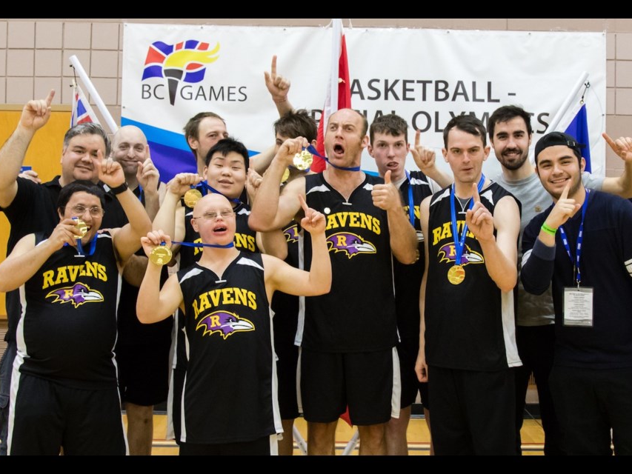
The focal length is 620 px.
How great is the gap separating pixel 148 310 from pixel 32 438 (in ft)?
2.95

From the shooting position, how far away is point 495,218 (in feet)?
10.9

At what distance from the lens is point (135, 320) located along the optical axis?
3.85 meters

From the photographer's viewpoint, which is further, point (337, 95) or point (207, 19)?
point (207, 19)

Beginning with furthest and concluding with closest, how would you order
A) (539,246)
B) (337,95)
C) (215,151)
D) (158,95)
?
(158,95) → (337,95) → (215,151) → (539,246)

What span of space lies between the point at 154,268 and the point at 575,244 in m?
2.17

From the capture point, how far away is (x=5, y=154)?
341cm

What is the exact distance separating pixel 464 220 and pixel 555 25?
12.0ft

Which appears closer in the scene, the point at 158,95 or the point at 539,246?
the point at 539,246

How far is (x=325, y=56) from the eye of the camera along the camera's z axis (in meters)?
5.89

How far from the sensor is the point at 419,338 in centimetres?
373

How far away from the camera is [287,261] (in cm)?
399

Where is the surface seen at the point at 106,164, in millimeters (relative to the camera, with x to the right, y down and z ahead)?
(-1100, -379, 3270)

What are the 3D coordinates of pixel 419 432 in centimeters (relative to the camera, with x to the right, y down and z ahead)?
(95, 179, 565)

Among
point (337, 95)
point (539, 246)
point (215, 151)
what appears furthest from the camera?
point (337, 95)

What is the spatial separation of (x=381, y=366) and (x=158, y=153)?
3318 millimetres

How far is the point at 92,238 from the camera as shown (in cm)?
338

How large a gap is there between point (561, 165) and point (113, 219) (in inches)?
100

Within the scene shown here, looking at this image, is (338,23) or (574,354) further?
(338,23)

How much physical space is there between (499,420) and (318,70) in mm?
3813

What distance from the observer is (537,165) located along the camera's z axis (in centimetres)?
337

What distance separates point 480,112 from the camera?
5.81 metres

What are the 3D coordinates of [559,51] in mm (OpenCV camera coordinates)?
(2305, -1755, 5839)
